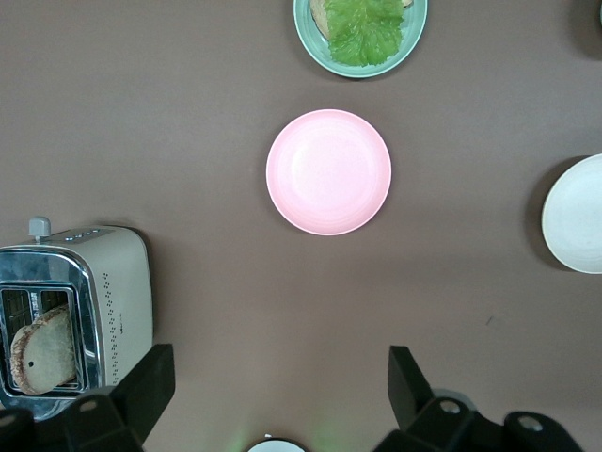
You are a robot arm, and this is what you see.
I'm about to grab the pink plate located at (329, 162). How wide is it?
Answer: 20.1 centimetres.
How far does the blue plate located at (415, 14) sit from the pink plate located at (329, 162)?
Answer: 25.7 centimetres.
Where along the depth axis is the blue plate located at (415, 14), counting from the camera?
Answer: 55.2 centimetres.
